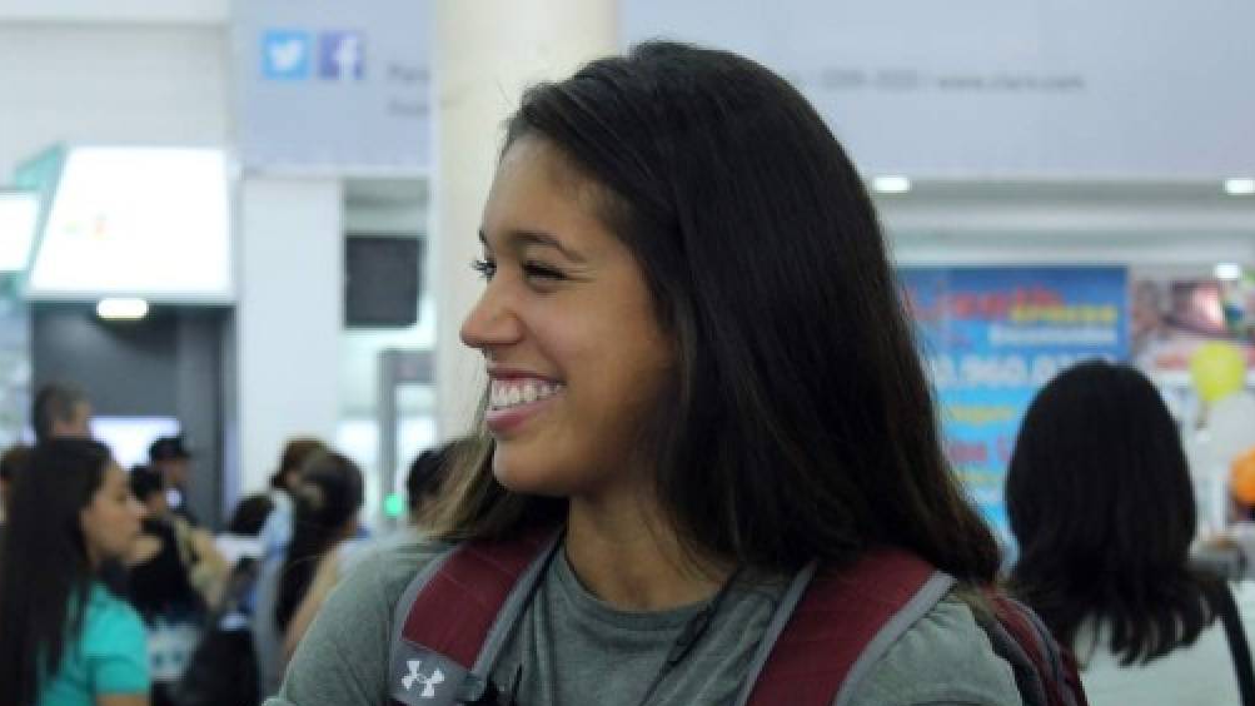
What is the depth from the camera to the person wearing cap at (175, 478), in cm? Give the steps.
Edge pixels: (182, 435), (188, 522)
Actual span parallel to the image plane ≈ 37.0 cm
Span in pixels = sqrt((188 - 182)^2 + (522 - 435)^2) = 87 px
Focal length ≈ 2430 px
Depth = focal length * actual span / span in pixels = 2430 * 37.0 / 87 = 1033.4 cm
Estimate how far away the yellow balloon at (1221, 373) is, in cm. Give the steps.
Edge pixels: (1209, 340), (1209, 405)
Actual span parallel to the image plane ≈ 33.9 cm
Span in pixels = 405 - 340 = 65 px
Depth = focal length * actual span / span in pixels = 2430 * 33.9 / 65 = 1267.3 cm
